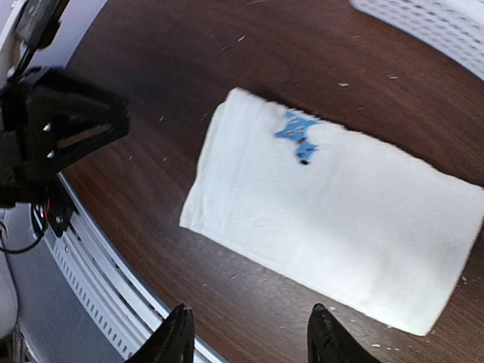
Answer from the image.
Prompt: Find the left/right offset of the towel near [349, 215] relative to the tips of the gripper.
(A) left 3.1 inches
(B) right 3.1 inches
Response: (B) right 3.1 inches

Prompt: For this image, determine the depth of the towel near [349, 215].
(A) 7.5 inches
(B) 3.8 inches
Response: (A) 7.5 inches

